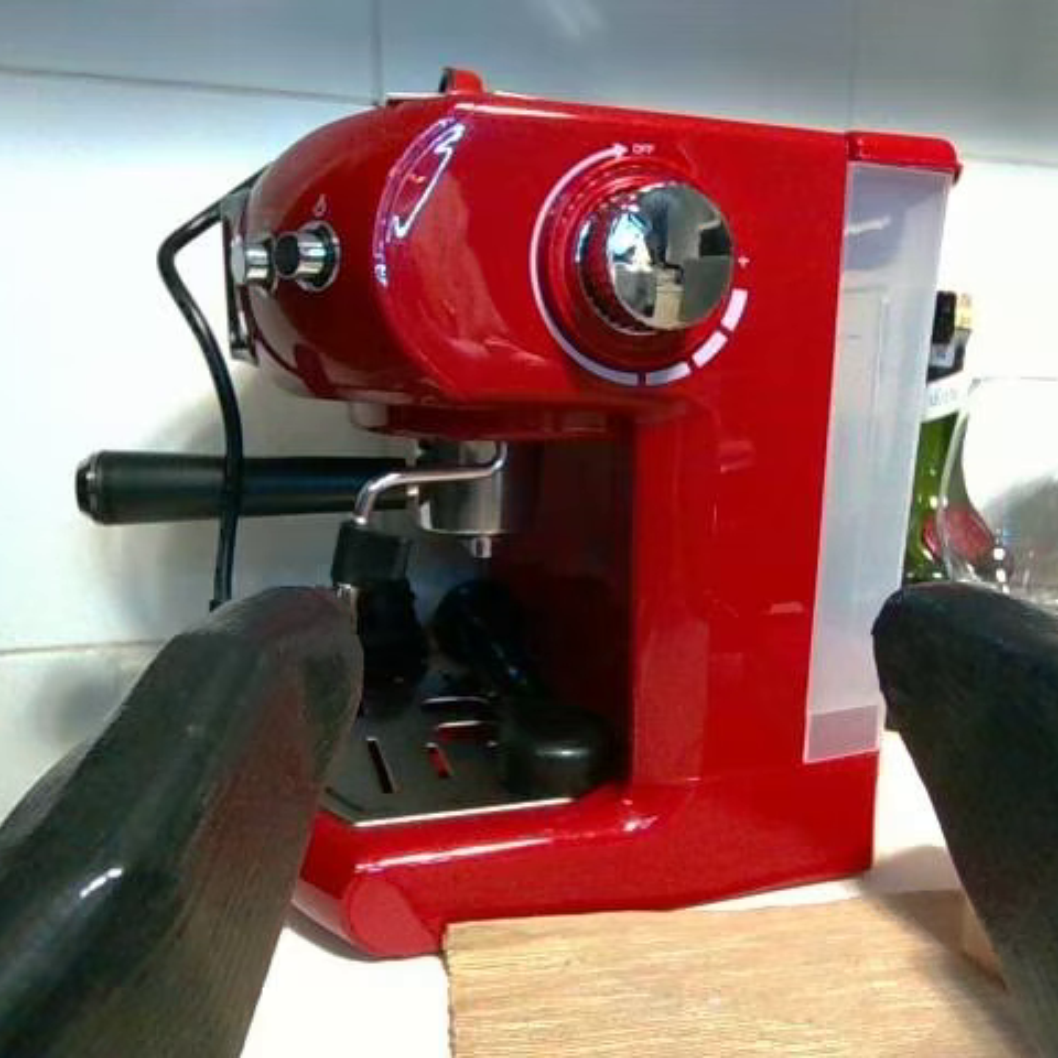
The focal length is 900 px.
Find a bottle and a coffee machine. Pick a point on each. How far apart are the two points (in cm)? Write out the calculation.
Bottle: pixel (953, 307), depth: about 46.2 cm
Coffee machine: pixel (640, 329), depth: about 26.4 cm
Offset in the image plane: about 19.3 cm
Depth offset = 46.2 - 26.4 = 19.8 cm
Straight-line distance = sqrt(offset in the image plane^2 + depth offset^2) = sqrt(19.3^2 + 19.8^2) = 27.7 cm
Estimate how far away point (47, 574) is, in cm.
44.3
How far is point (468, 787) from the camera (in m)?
0.325
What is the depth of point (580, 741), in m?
0.322
